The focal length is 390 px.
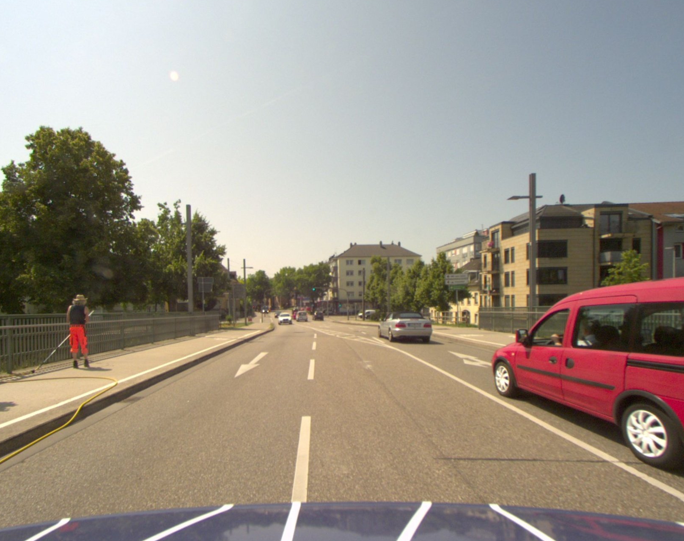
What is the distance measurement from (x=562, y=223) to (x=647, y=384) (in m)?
44.3

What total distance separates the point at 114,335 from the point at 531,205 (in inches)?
685

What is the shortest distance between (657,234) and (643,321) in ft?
153

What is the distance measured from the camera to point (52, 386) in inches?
273

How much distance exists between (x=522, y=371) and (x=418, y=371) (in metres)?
4.01

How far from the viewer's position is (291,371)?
9710mm

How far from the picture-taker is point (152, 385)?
7.50m

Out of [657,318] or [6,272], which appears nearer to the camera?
[657,318]

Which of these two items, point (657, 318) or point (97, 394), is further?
point (97, 394)

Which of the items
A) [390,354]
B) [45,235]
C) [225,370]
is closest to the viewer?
[225,370]

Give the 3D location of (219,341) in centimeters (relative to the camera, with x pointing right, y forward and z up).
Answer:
(-591, 1755, -338)

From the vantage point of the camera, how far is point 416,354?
13519mm

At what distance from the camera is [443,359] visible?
1216 centimetres

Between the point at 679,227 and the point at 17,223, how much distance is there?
5744 cm

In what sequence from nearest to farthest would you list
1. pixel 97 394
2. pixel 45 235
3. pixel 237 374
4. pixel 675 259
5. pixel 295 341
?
pixel 97 394 < pixel 237 374 < pixel 295 341 < pixel 45 235 < pixel 675 259

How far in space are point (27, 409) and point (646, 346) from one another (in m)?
8.32

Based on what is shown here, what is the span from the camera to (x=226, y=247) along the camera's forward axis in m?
31.2

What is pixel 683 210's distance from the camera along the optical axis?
45.4 m

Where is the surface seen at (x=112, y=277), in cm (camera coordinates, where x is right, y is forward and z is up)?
(-1675, 2621, -44)

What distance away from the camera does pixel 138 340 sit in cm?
1345

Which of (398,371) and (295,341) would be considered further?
(295,341)

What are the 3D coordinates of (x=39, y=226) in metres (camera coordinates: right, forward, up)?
(-21.40, 25.20, 3.16)

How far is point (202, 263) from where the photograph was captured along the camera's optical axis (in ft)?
90.0
